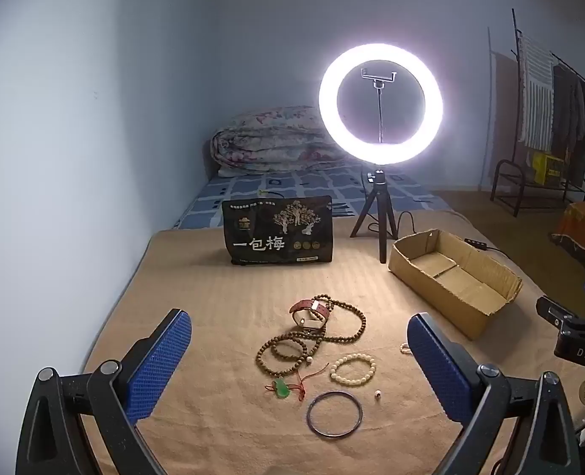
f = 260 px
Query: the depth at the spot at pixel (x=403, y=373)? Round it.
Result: The spot at pixel (x=403, y=373) sits about 0.31 meters away.
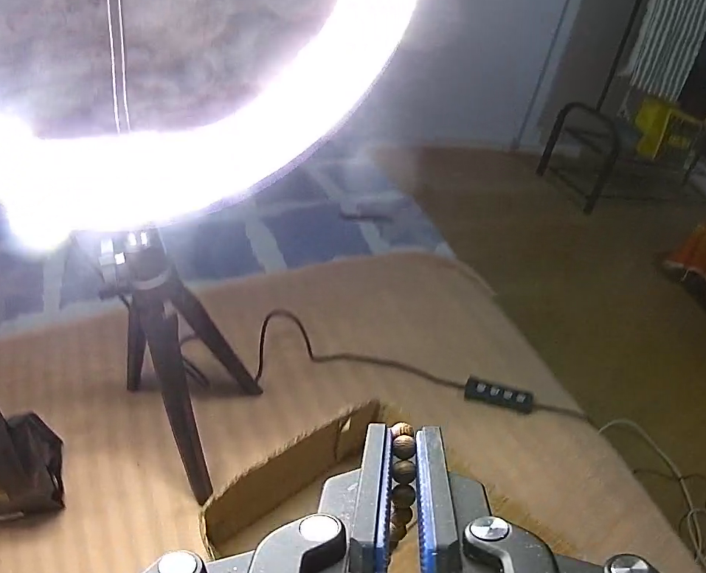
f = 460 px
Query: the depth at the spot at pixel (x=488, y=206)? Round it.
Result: The spot at pixel (x=488, y=206) sits about 1.46 meters away.
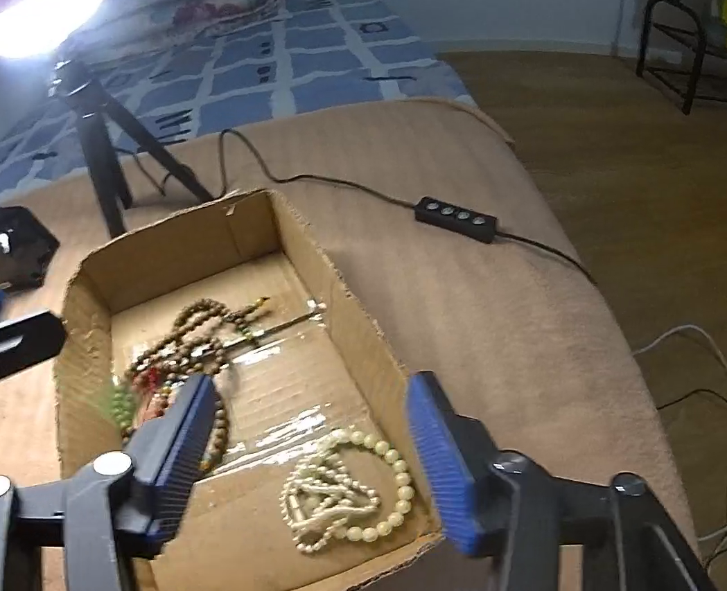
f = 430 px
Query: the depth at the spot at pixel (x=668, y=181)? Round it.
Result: The spot at pixel (x=668, y=181) sits about 0.88 meters away.
